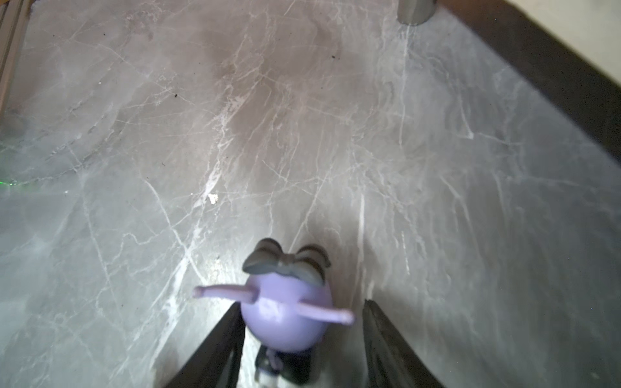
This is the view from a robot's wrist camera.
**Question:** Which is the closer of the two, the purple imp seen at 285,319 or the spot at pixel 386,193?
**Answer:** Looks like the purple imp seen at 285,319.

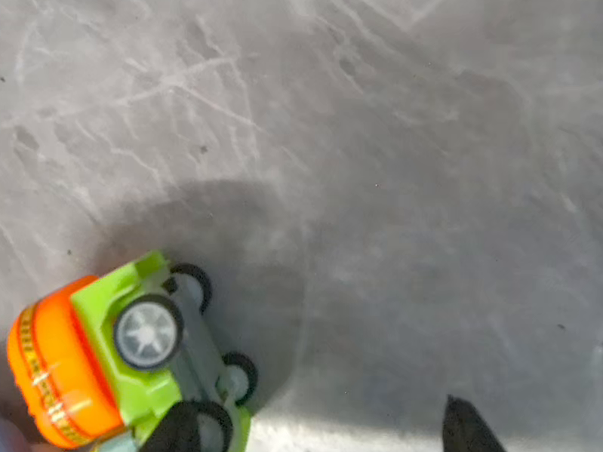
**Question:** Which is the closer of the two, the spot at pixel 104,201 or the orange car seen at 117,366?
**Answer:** Looks like the orange car seen at 117,366.

